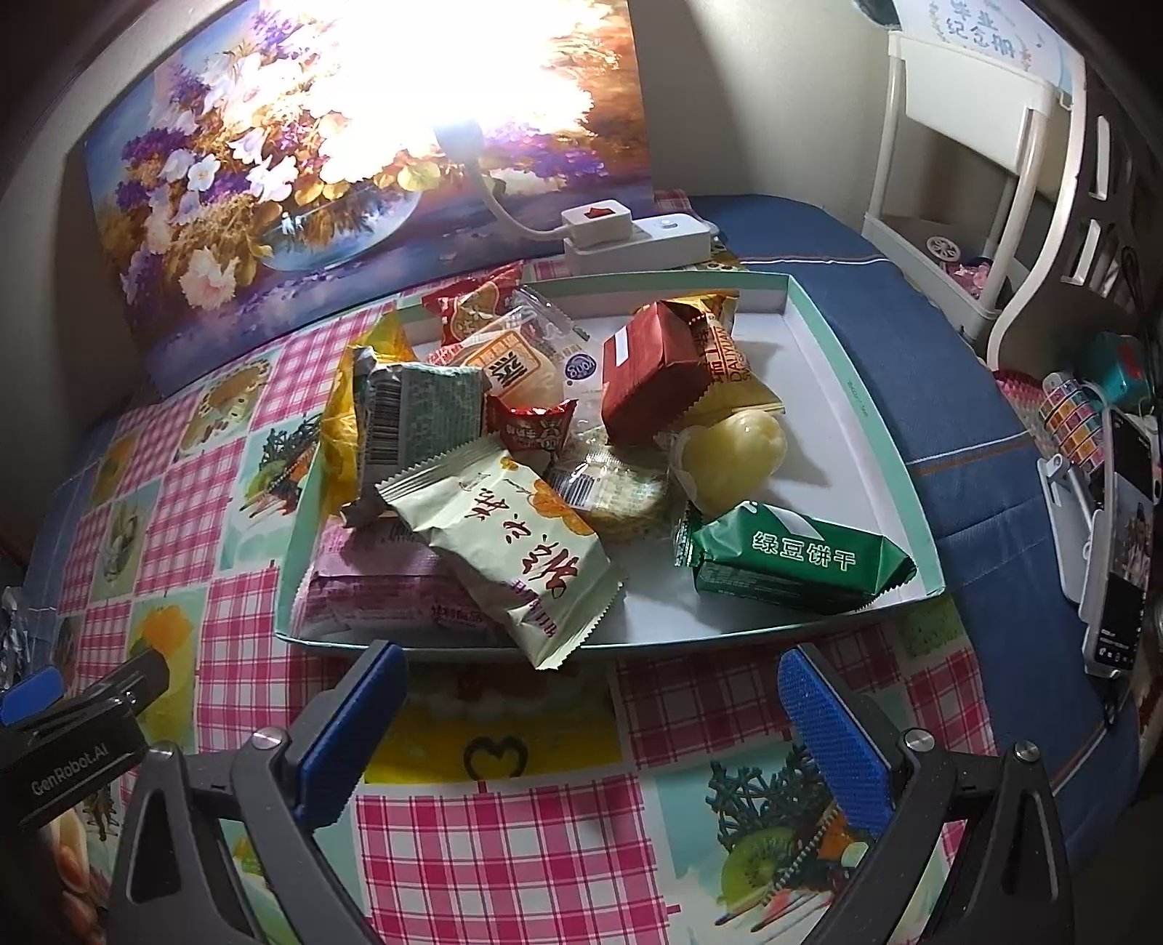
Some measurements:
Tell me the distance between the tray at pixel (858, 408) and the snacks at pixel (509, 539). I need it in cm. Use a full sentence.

The 3D distance between the tray and the snacks comes to 19.4 cm.

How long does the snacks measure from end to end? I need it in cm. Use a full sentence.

Lengthwise, the snacks comes in at around 9.0 cm.

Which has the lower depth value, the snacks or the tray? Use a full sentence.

Between the tray and the snacks, the nearer to the camera turns out to be the snacks.

